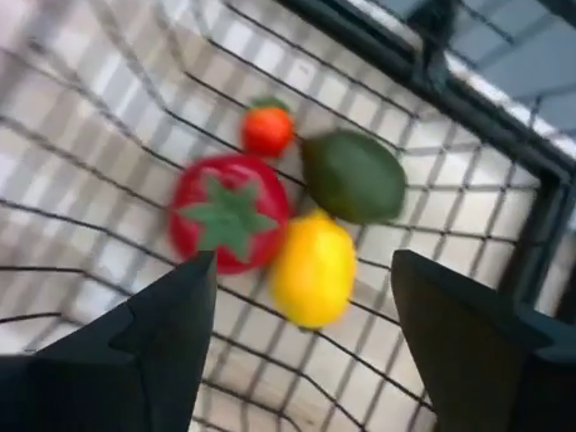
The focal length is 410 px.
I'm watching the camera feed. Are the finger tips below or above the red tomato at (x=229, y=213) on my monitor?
below
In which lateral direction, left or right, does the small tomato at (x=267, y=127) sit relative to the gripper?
left
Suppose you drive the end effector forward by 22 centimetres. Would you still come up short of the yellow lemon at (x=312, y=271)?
no
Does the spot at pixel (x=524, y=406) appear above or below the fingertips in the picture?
below
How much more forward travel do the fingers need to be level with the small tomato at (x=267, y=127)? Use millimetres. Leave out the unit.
153
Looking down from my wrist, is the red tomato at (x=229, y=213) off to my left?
yes
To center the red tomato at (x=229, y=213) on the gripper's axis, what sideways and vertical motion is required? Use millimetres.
33 left; 20 down
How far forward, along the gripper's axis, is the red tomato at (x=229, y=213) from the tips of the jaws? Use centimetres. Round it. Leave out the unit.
9
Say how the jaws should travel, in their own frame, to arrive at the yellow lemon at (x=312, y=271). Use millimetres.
10 right; 59 down; 104 forward
